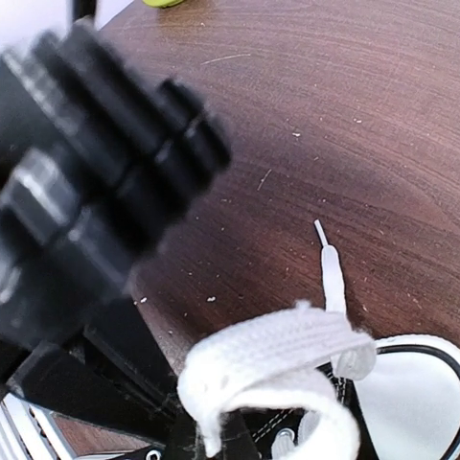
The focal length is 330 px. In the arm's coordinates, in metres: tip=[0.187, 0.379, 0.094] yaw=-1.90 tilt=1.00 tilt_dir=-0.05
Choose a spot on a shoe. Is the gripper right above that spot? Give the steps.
Shoe: at (405, 385)
Going straight down, the gripper lands at: (272, 398)
Error right in the image ≈ 0.066 m
Error up in the image ≈ -0.004 m
Image right, in the arm's axes = (cos(yaw), sin(yaw)) = (cos(-1.90), sin(-1.90)) = (-0.323, -0.946)
Image up, in the arm's axes = (-sin(yaw), cos(yaw)) = (0.946, -0.323)
Move = error right × image right + error up × image up = 0.066 × (-0.323, -0.946) + (-0.004) × (0.946, -0.323) = (-0.025, -0.061) m
Goal = tip + move = (0.187, 0.379) + (-0.025, -0.061) = (0.162, 0.318) m
Length of the move = √((-0.025)² + (-0.061)²) = 0.066 m
Lined up (within 0.02 m)? 0.066 ≥ 0.02, so no
